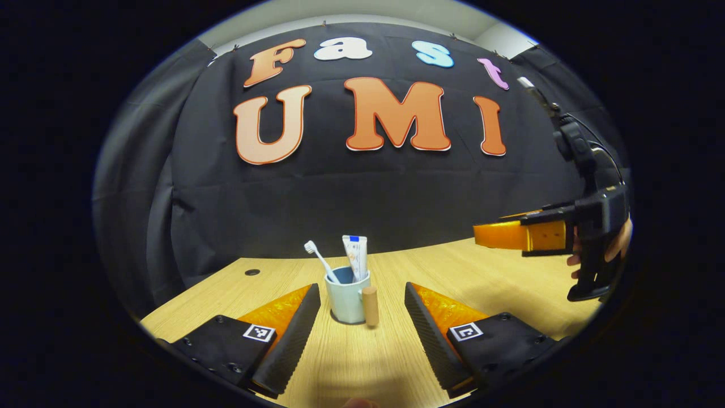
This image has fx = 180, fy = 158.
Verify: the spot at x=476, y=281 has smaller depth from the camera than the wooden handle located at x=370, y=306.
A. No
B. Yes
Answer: A. No
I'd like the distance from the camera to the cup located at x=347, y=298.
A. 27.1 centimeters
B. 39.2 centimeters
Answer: A. 27.1 centimeters
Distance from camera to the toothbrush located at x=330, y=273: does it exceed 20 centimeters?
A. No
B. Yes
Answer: B. Yes
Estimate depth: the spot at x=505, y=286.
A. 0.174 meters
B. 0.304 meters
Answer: B. 0.304 meters
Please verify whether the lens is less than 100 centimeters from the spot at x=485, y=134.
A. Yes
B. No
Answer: A. Yes
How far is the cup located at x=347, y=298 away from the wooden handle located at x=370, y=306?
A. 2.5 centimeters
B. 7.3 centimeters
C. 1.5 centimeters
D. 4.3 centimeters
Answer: D. 4.3 centimeters
